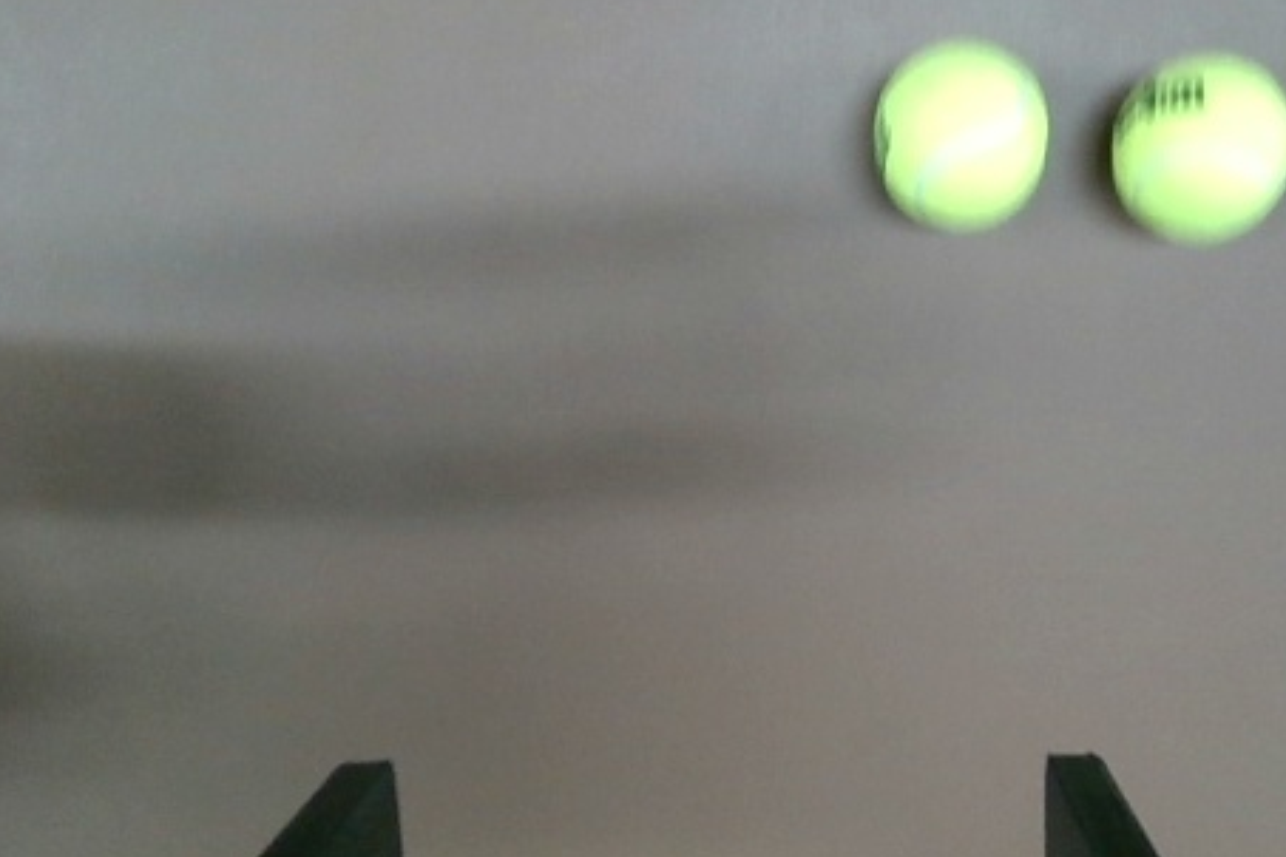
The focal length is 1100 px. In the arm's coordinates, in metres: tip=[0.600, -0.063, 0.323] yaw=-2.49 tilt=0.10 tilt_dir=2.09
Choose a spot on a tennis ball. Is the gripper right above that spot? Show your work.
Tennis ball: pixel (963, 112)
Spot straight below the gripper: (773, 359)
Offset right in the image ≈ 0.074 m
Offset up in the image ≈ 0.103 m
Image right, in the arm's axes = (cos(yaw), sin(yaw)) = (cos(-2.49), sin(-2.49)) = (-0.795, -0.606)
Image up, in the arm's axes = (-sin(yaw), cos(yaw)) = (0.606, -0.795)
Move = offset right · image right + offset up · image up = 0.074 · (-0.795, -0.606) + 0.103 · (0.606, -0.795) = (0.004, -0.127) m
Target = tip + move = (0.600, -0.063) + (0.004, -0.127) = (0.604, -0.190) m
Distance to move = √(0.004² + (-0.127)²) = 0.127 m
Lined up (within 0.02 m)? 0.127 ≥ 0.02, so no
